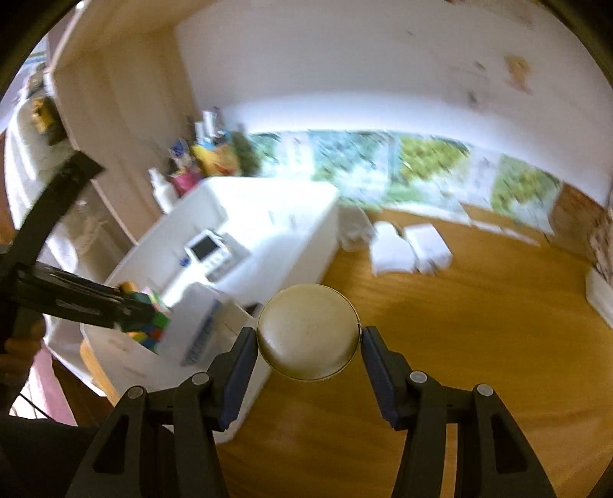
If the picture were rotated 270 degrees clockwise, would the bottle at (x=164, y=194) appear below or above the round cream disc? Below.
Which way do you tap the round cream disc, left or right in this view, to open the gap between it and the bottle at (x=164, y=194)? Right.
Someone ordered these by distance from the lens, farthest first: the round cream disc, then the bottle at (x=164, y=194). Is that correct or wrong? Wrong.
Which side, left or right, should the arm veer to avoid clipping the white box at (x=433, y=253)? Left.
